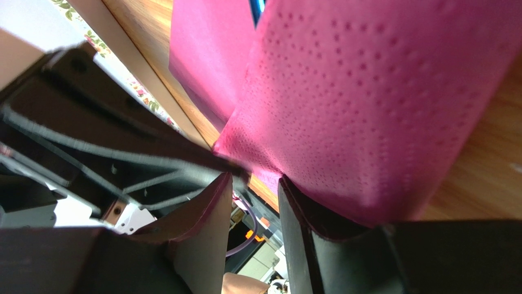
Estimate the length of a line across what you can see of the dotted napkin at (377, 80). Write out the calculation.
Actual size ≈ 4.7 cm
Edges: (259, 22), (473, 128)
Size in the image = √((473 - 259)² + (128 - 22)²) = 239 px
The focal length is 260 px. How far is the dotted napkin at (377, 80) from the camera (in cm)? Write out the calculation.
Distance = focal length · actual size / size in the image = 260 · 4.7 / 239 = 5.1 cm
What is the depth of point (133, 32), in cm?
17.7
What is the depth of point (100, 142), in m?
0.140
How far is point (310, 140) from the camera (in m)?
0.086
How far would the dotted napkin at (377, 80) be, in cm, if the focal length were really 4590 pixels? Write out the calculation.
Distance = focal length · actual size / size in the image = 4590 · 4.7 / 239 = 90.3 cm
